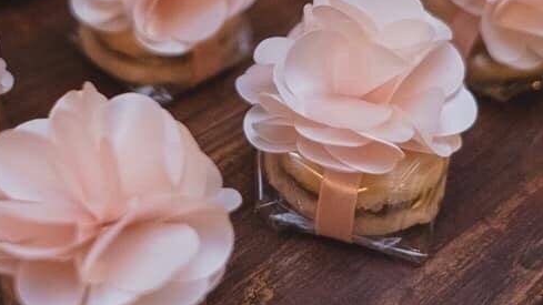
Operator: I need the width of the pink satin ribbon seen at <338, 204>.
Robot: 1.0 centimetres.
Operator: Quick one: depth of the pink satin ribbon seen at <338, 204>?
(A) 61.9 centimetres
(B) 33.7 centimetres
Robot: B
